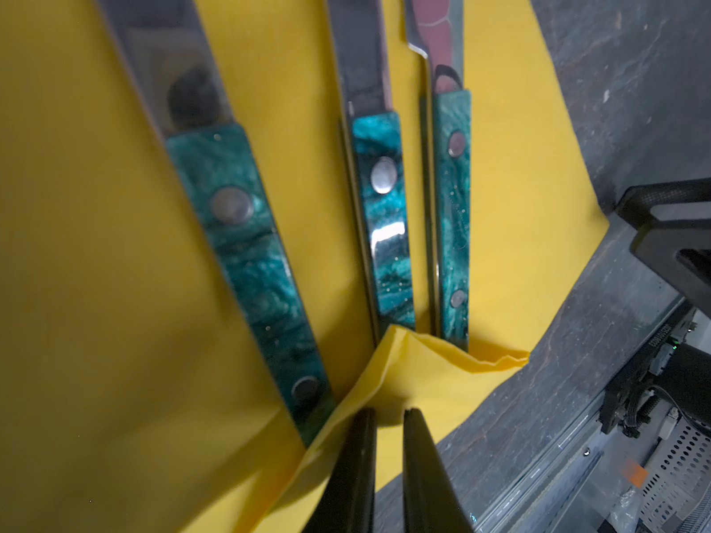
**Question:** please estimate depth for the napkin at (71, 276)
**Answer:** Looks like 5.8 centimeters.

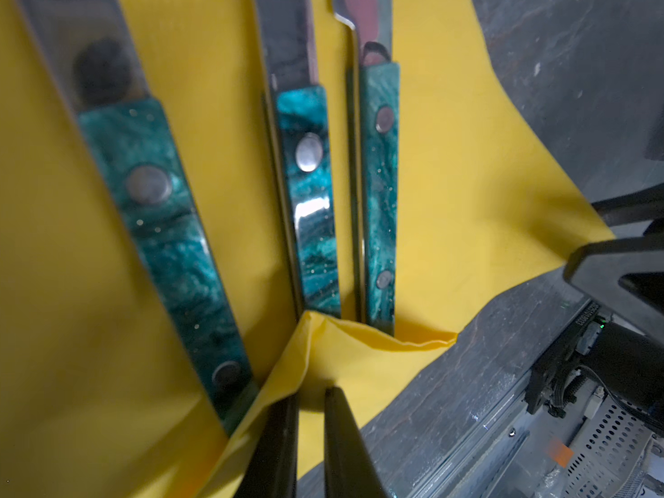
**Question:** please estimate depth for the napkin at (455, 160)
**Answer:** Looks like 10.8 centimeters.

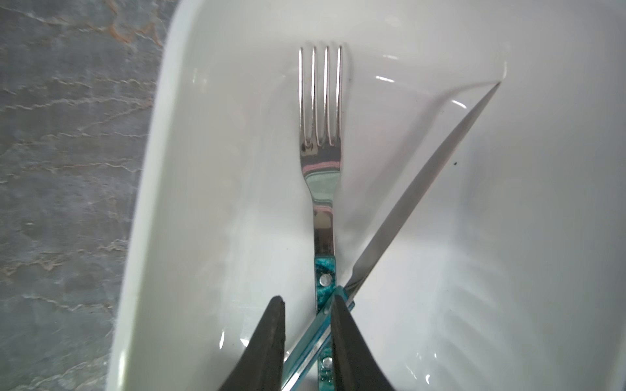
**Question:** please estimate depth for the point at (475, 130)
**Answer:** Looks like 12.1 centimeters.

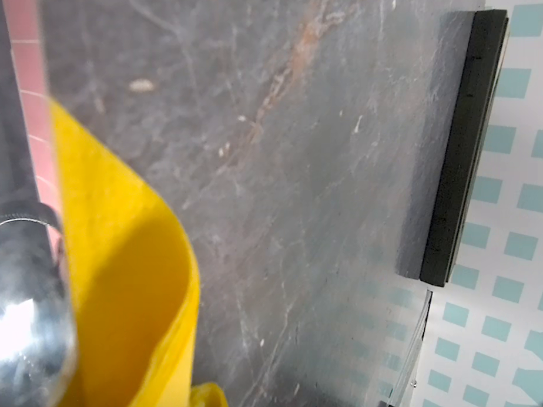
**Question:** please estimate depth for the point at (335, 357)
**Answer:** Looks like 19.0 centimeters.

